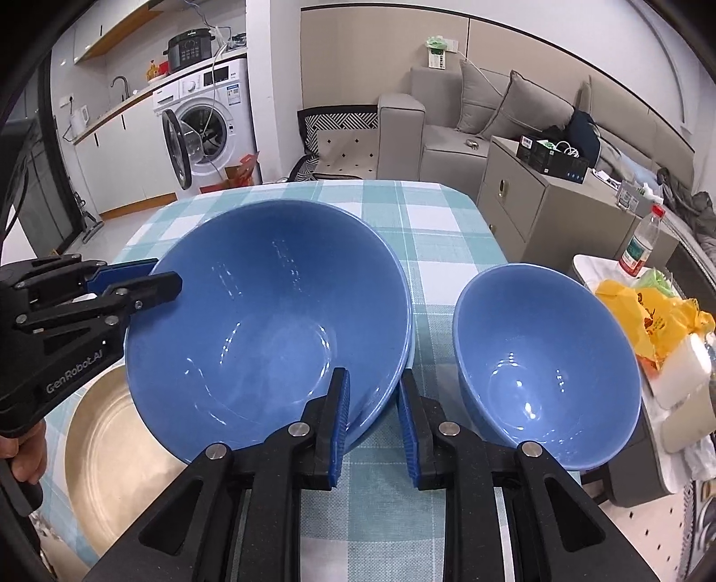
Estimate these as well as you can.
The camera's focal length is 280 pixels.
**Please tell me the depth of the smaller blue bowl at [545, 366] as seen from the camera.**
Looking through the camera, the smaller blue bowl at [545, 366] is about 0.211 m away.

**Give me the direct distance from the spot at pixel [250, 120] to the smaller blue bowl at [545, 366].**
From the spot at pixel [250, 120] to the smaller blue bowl at [545, 366] it is 1.556 m.

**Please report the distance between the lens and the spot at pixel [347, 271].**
From the lens, the spot at pixel [347, 271] is about 0.175 m away.

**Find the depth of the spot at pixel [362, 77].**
The distance from the camera to the spot at pixel [362, 77] comes out to 1.269 m.

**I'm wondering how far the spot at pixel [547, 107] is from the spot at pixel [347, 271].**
distance from the spot at pixel [347, 271] to the spot at pixel [547, 107] is roughly 1.476 m

